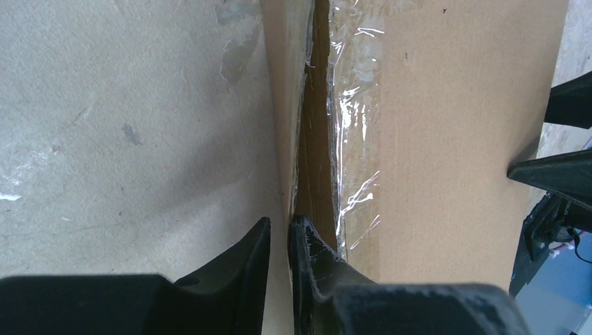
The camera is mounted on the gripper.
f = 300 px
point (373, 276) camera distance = 16.7 centimeters
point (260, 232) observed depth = 11.8 centimeters
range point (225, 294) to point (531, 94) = 22.7 centimeters
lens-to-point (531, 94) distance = 19.5 centimeters
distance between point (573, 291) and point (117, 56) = 84.4 centimeters
